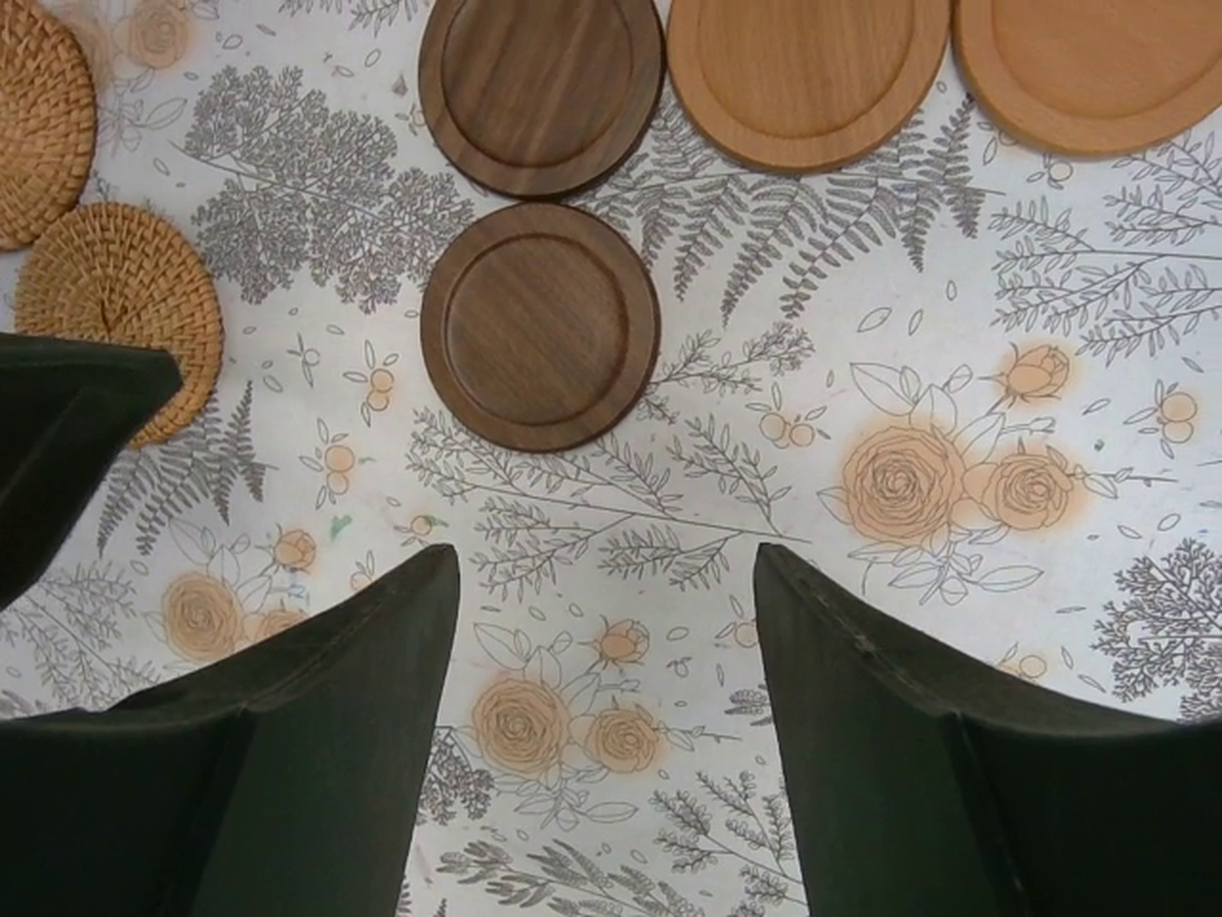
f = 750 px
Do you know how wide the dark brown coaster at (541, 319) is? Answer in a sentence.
The dark brown coaster at (541, 319) is roughly 0.089 m across.
